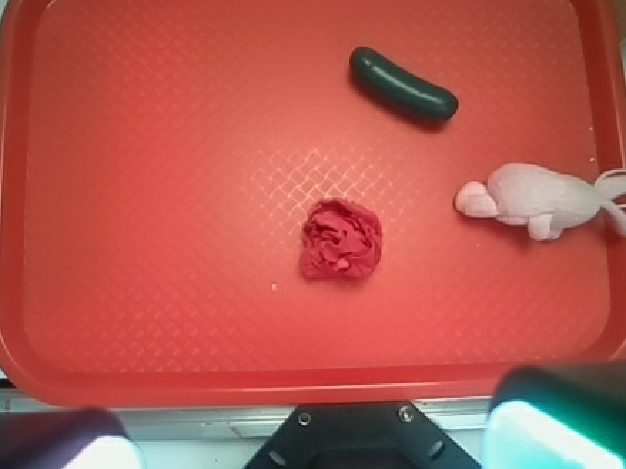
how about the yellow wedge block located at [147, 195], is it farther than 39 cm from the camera Not in frame.
Does the photo show a red tray? Yep.
